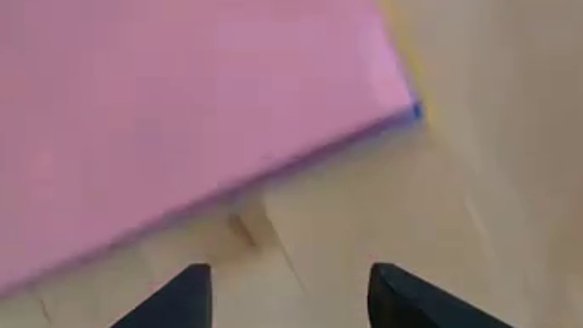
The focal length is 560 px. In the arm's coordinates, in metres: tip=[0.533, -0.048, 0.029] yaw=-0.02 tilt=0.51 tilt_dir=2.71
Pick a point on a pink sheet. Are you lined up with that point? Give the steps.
Pink sheet: pixel (101, 46)
Going straight down, the gripper lands at: (346, 255)
Error right in the image ≈ -0.072 m
Error up in the image ≈ 0.052 m
Image right, in the arm's axes = (cos(yaw), sin(yaw)) = (cos(-0.02), sin(-0.02)) = (1.000, -0.020)
Image up, in the arm's axes = (-sin(yaw), cos(yaw)) = (0.020, 1.000)
Move = error right × image right + error up × image up = -0.072 × (1.000, -0.020) + 0.052 × (0.020, 1.000) = (-0.071, 0.053) m
Target = tip + move = (0.533, -0.048) + (-0.071, 0.053) = (0.462, 0.005) m
Length of the move = √((-0.071)² + 0.053²) = 0.089 m
Lined up (within 0.02 m)? 0.089 ≥ 0.02, so no
